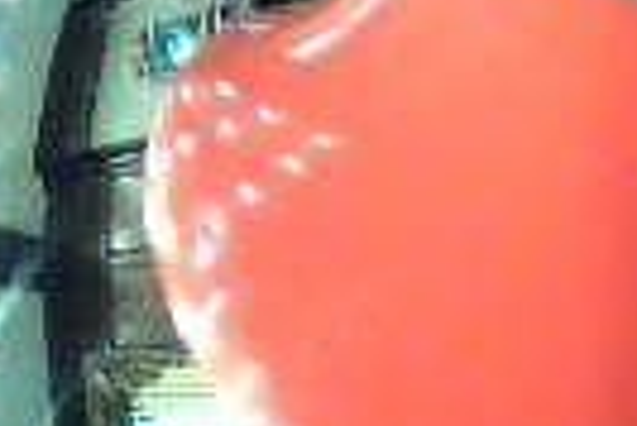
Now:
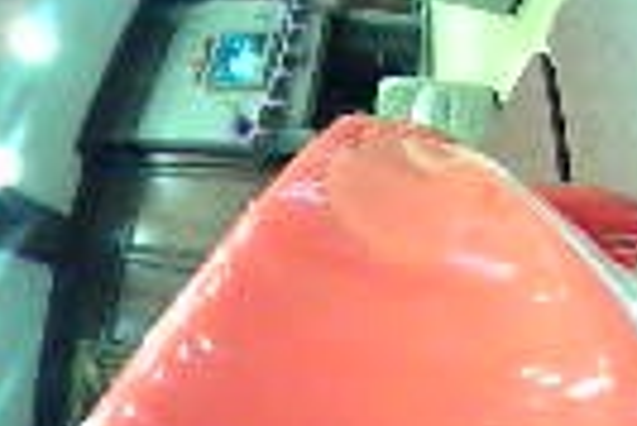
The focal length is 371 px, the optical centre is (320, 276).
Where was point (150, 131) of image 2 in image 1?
[104, 136]
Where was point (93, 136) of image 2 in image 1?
[50, 154]
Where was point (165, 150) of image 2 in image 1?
[122, 151]
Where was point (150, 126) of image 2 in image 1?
[104, 131]
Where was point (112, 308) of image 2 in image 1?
[109, 316]
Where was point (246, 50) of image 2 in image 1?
[182, 35]
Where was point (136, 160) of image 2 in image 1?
[96, 167]
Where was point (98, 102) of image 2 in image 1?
[47, 120]
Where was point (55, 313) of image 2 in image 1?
[54, 335]
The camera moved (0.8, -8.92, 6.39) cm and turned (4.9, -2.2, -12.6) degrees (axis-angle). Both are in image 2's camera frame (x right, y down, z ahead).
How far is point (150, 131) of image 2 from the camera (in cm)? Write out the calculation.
Same point in image 1: (104, 136)
Lens distortion: too large to triangulate
Depth by eye ≈ 327.2 cm
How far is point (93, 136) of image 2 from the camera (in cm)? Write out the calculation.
Same point in image 1: (50, 154)
Lens distortion: too large to triangulate
Depth by eye ≈ 332.0 cm
